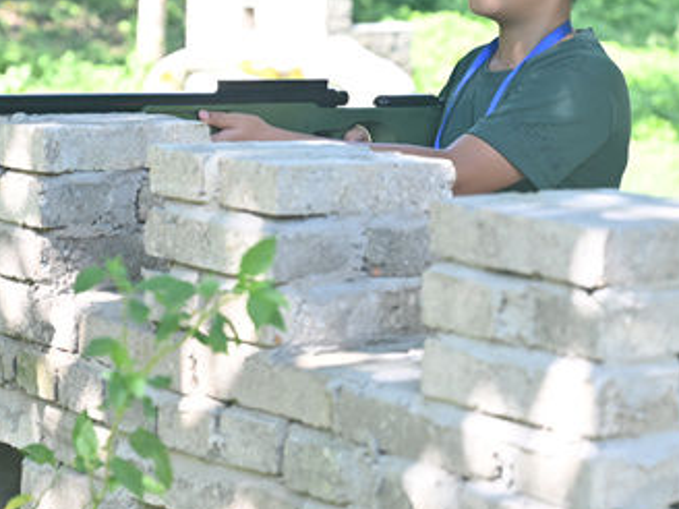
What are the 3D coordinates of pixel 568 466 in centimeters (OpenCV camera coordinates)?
(35, 32, 233)

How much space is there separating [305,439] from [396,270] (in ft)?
1.45

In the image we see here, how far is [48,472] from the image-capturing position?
338cm

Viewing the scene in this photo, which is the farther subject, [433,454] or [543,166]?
[543,166]

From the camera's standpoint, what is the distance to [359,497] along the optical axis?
105 inches

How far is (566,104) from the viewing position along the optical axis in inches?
129

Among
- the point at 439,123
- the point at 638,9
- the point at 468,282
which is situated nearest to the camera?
the point at 468,282

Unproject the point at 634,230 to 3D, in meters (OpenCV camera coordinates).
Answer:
(0.44, -0.04, 2.30)

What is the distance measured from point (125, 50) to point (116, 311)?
12.5m

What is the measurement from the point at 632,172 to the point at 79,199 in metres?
8.93

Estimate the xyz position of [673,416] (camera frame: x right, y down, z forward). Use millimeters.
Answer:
(523, 254, 2413)

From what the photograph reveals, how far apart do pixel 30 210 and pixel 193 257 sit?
0.61 metres

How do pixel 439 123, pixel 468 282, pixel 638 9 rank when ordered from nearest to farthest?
pixel 468 282 < pixel 439 123 < pixel 638 9

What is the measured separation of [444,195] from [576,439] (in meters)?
0.84

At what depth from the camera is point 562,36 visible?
11.7 feet

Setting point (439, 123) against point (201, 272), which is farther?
point (439, 123)

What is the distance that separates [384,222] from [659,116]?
40.1 feet

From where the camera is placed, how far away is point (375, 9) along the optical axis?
59.8 ft

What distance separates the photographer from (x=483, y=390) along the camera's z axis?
2.47 metres

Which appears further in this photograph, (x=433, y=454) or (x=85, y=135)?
(x=85, y=135)

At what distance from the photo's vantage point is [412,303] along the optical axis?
10.2 ft

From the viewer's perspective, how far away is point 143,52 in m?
14.0

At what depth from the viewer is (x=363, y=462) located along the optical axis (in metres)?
2.67
